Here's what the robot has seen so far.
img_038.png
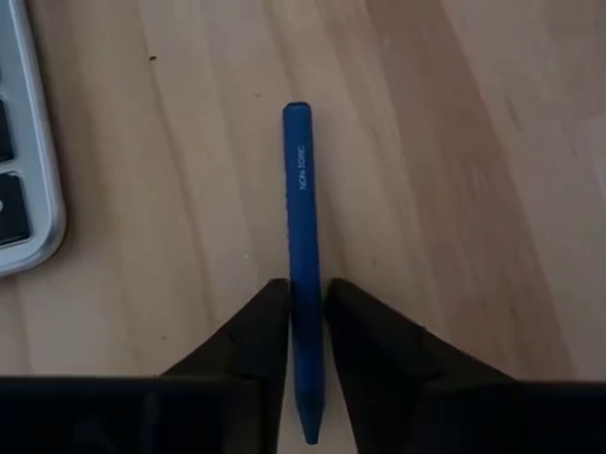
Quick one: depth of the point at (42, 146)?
9.2 centimetres.

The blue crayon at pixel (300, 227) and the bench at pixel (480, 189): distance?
4.2 centimetres.

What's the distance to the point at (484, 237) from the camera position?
9.4 centimetres.

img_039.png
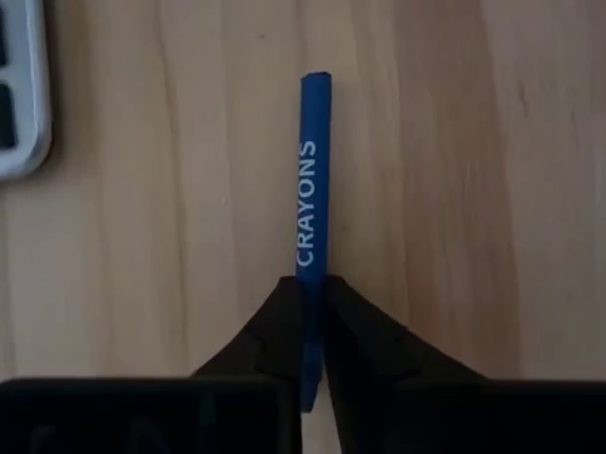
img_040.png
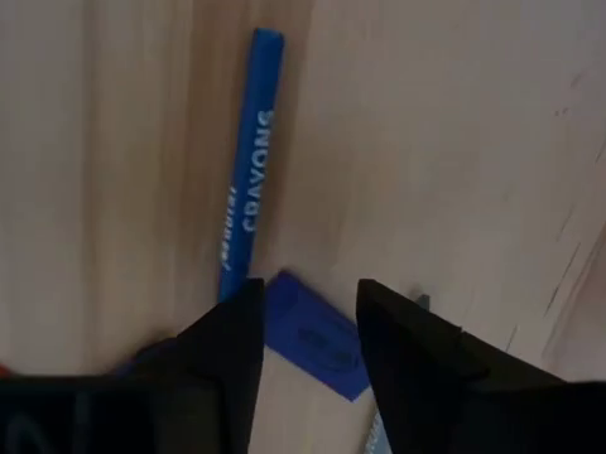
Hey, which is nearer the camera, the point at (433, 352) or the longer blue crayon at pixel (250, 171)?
The point at (433, 352).

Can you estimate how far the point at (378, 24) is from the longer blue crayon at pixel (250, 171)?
4.7 centimetres.

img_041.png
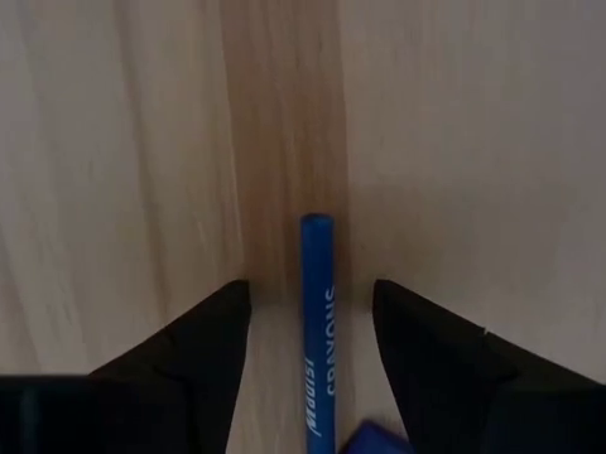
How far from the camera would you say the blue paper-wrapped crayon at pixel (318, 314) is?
10.0 centimetres.

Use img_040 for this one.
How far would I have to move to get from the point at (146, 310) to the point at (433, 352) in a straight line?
8.1 centimetres.

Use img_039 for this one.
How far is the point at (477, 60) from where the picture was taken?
7.8 centimetres.

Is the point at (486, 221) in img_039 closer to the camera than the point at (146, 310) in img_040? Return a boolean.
True

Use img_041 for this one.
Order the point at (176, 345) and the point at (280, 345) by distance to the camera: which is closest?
The point at (176, 345).

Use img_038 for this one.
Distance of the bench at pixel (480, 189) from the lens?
9.4 centimetres.

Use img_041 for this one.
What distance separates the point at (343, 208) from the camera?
9.8 centimetres.

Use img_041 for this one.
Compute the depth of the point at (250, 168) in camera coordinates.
9.4 centimetres.

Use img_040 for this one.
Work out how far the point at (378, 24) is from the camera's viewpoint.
10.0 centimetres.

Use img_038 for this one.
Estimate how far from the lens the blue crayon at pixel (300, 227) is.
8.7 centimetres.

